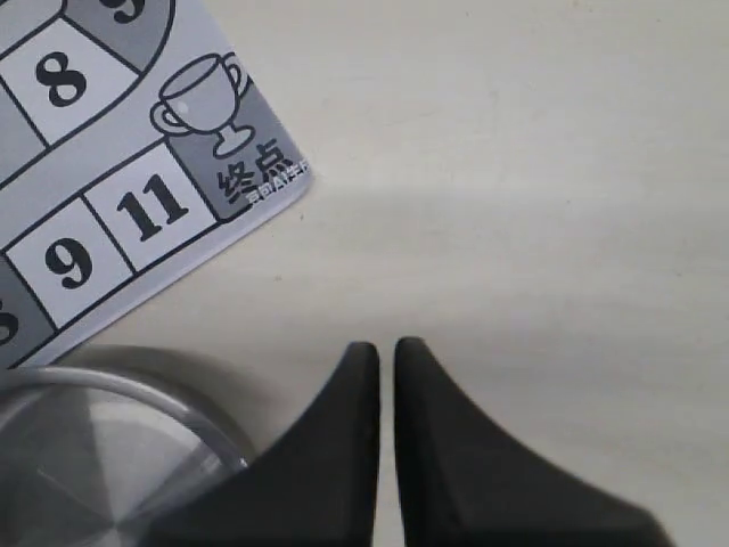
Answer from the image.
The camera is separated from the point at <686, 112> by 9.8 in.
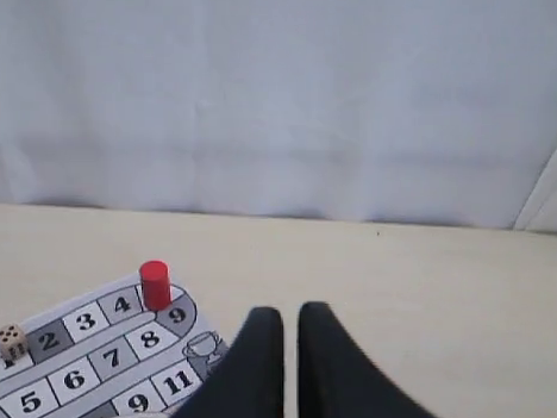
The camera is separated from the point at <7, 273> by 30.0 in.
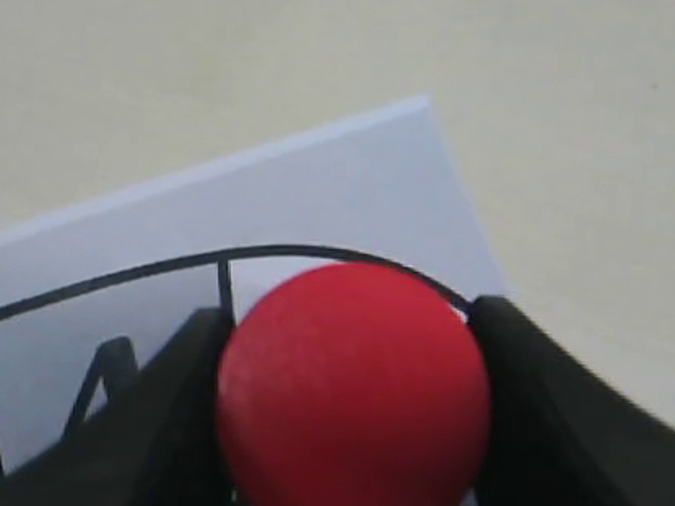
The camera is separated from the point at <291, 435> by 3.8 in.
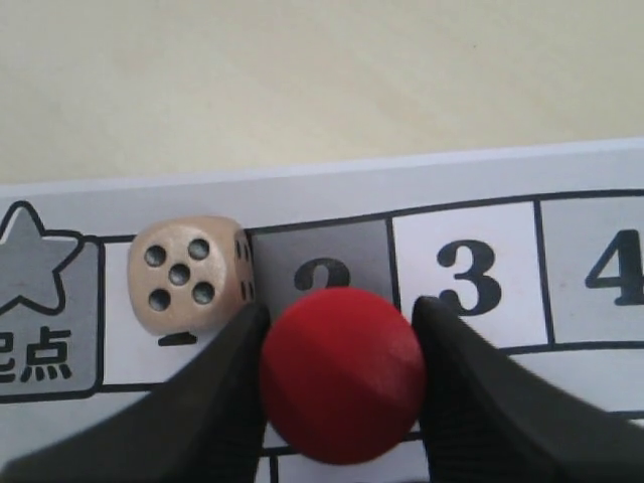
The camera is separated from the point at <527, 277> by 6.1 in.
